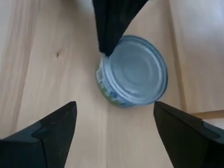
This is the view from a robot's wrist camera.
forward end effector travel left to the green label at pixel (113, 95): 5.5 cm
